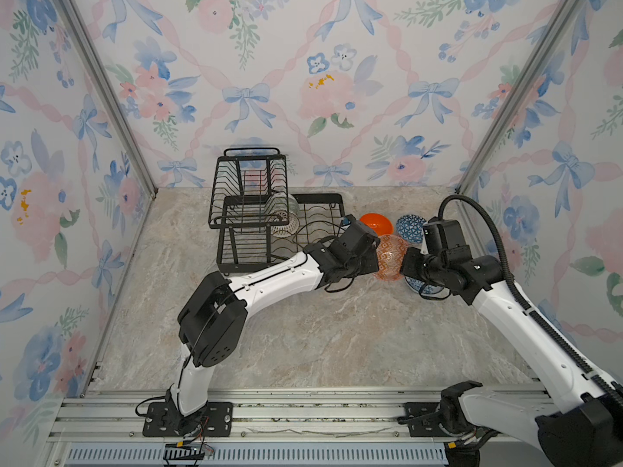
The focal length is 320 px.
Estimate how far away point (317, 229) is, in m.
1.105
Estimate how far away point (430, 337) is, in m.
0.883
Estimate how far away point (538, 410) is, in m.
0.500
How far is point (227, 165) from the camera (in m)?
0.946
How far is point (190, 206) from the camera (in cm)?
117.5
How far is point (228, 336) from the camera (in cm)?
47.6
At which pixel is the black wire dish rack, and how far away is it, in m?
(262, 224), 0.813 m
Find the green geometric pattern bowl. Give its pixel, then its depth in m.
(290, 203), 1.104 m
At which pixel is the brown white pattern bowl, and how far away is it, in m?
(284, 231), 1.085 m
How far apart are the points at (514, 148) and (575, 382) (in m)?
0.778
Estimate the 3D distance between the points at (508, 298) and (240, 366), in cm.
62.6
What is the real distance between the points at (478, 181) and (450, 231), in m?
0.709
